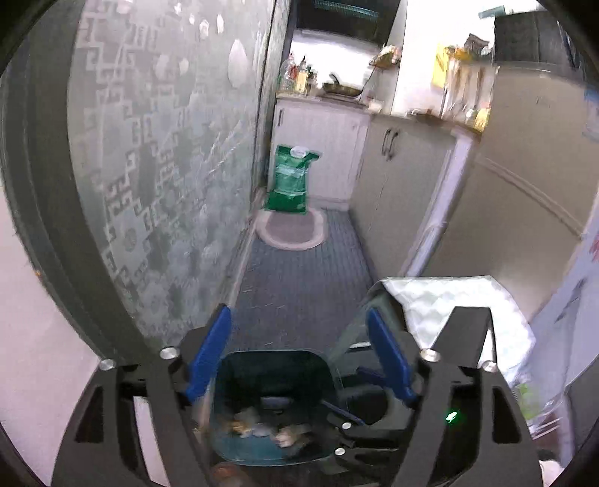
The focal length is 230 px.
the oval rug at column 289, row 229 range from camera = 52 inches
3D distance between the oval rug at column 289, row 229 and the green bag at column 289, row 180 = 12 inches
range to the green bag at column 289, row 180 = 54 inches
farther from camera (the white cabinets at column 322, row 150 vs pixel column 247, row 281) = The white cabinets at column 322, row 150
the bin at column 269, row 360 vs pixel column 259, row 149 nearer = The bin at column 269, row 360
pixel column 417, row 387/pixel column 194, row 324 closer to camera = Pixel column 417, row 387
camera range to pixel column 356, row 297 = 37 inches
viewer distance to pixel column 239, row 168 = 29 inches
